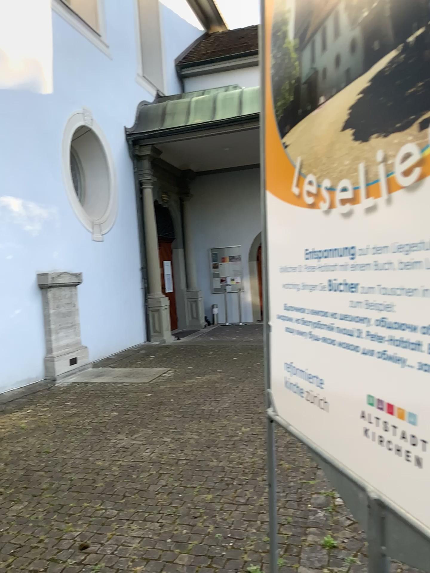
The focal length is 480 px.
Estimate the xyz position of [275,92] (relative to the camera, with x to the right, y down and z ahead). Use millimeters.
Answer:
(135, -413, 1042)

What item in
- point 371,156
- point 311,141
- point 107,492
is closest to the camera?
point 371,156

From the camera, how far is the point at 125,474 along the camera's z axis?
132 inches

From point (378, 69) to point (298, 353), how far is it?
1.80 feet

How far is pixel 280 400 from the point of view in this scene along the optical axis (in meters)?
1.07

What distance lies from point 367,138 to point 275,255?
14.7 inches

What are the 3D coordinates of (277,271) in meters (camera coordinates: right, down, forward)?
(0.14, -0.02, 1.05)

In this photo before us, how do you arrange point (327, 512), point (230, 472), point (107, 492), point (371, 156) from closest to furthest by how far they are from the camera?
point (371, 156) < point (327, 512) < point (107, 492) < point (230, 472)

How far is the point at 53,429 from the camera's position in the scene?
462 centimetres

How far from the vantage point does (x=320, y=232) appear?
2.93 feet

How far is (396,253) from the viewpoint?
72cm

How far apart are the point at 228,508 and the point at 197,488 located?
36 cm

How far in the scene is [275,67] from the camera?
3.44ft

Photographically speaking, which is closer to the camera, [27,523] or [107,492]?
[27,523]

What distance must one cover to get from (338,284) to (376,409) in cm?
22

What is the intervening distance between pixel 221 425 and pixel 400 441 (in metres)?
3.87

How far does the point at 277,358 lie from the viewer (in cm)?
108

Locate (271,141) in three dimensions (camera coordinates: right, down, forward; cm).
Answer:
(13, -32, 109)

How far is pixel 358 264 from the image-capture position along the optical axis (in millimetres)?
784

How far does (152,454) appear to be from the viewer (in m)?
3.73

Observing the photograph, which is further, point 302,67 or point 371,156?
point 302,67

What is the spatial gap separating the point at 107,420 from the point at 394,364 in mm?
4476

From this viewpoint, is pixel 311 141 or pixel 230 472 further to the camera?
pixel 230 472
